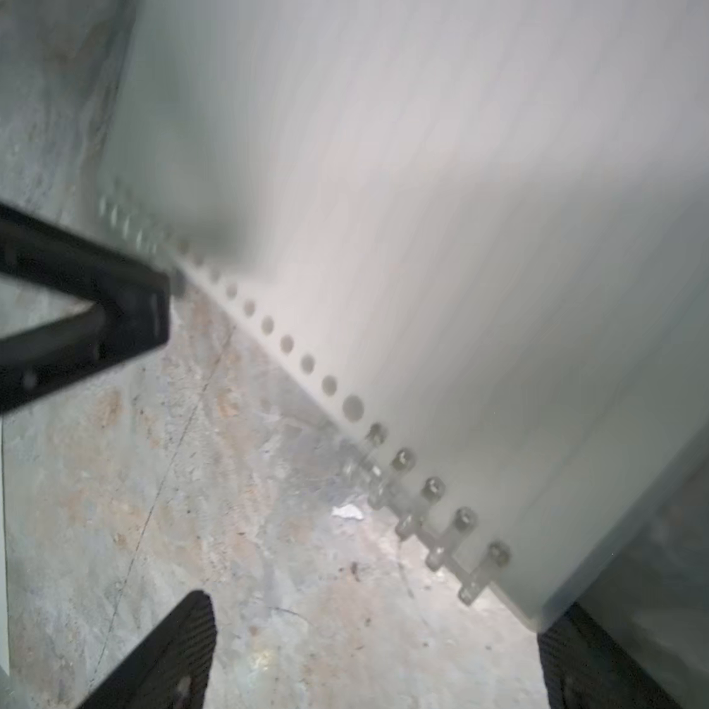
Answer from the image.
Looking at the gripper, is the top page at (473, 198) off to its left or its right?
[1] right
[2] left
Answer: 1
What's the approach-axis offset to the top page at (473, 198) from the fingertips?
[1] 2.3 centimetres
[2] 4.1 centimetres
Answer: 2
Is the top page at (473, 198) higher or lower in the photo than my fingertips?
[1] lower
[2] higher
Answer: 2
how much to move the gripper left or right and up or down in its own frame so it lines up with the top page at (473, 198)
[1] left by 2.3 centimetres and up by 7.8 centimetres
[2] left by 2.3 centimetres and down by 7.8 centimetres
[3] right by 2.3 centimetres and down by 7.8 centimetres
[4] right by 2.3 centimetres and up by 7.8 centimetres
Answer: 4
